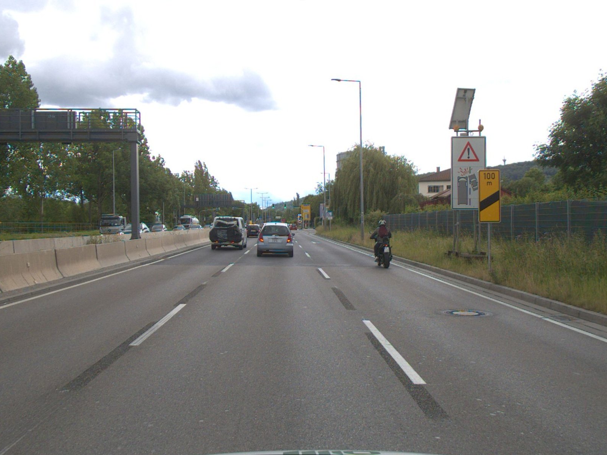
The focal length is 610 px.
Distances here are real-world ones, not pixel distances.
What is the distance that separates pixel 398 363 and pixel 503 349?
1.66m

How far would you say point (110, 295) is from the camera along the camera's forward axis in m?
13.0

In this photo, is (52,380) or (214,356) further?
(214,356)

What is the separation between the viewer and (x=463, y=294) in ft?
46.2

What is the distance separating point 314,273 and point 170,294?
6.82 meters

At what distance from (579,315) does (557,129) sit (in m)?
26.2

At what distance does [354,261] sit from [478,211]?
9.08 meters

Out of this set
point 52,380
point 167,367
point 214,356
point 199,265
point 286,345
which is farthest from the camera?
point 199,265

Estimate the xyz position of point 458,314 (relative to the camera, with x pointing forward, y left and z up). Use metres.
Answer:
(10.75, -2.72, -1.46)

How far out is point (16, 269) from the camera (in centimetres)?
1342

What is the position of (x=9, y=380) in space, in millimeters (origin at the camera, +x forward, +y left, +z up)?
(6018, 2897, -1436)

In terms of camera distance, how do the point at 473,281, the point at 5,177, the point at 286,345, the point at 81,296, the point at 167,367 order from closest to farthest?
the point at 167,367, the point at 286,345, the point at 81,296, the point at 473,281, the point at 5,177

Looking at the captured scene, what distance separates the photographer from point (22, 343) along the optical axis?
7825 mm

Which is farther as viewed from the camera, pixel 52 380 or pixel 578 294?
pixel 578 294

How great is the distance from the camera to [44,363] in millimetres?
6728

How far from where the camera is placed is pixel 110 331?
881 cm

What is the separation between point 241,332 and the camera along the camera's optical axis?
8658mm

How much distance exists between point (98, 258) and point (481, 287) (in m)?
11.8

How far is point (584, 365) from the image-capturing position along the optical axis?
271 inches

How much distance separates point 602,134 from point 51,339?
29612 mm

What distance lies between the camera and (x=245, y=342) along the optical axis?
7973mm

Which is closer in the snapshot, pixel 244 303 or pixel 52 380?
pixel 52 380

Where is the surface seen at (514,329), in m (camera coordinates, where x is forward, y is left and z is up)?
(9.29, -3.18, -1.47)
